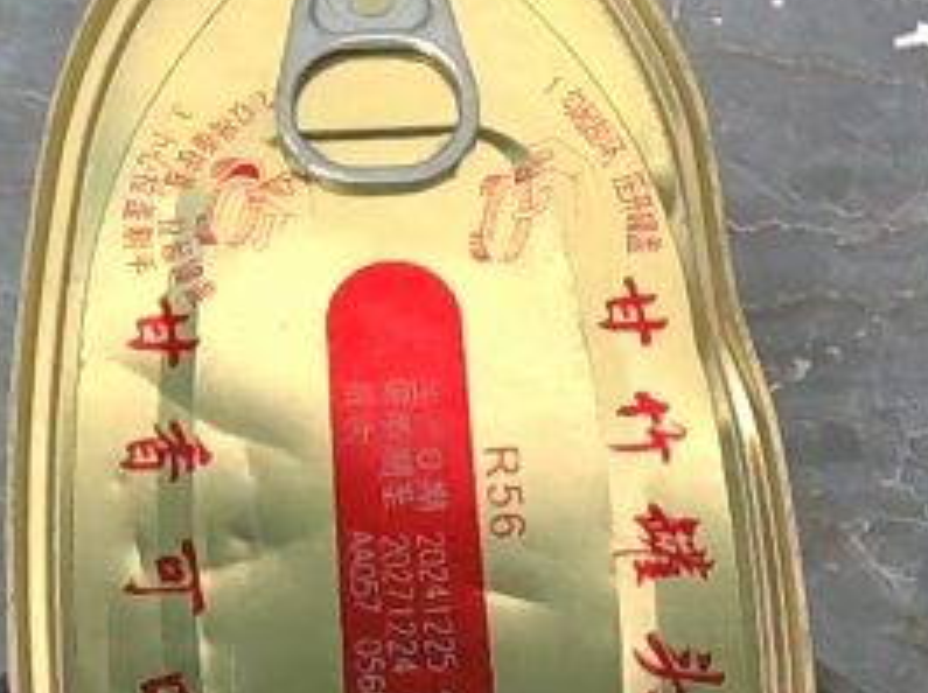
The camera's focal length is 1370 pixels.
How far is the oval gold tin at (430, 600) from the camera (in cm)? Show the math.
True size: about 7.1 cm
Opposite edges: (16, 636), (797, 570)
Size in pixels = sqrt((797 - 16)^2 + (636 - 570)^2) = 784 px
Distance from the camera = focal length * true size / size in pixels = 1370 * 7.1 / 784 = 12.4 cm
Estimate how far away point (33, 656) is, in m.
0.123
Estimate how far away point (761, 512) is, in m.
0.127
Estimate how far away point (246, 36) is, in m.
0.144
